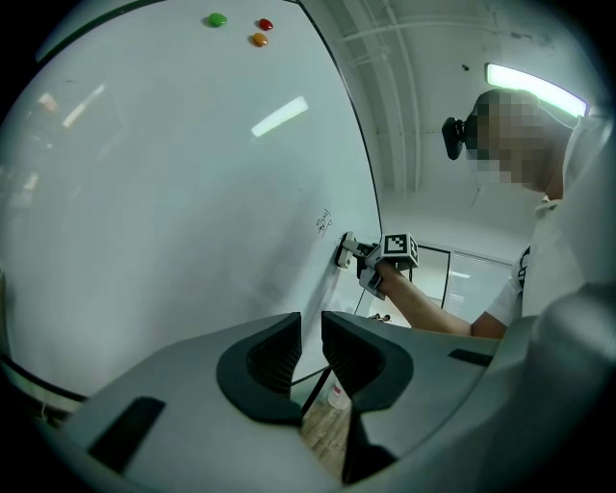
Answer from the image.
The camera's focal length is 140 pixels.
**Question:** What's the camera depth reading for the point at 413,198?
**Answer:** I'd say 218 cm.

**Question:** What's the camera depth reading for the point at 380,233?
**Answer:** I'd say 93 cm.

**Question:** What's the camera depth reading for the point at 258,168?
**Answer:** I'd say 19 cm.

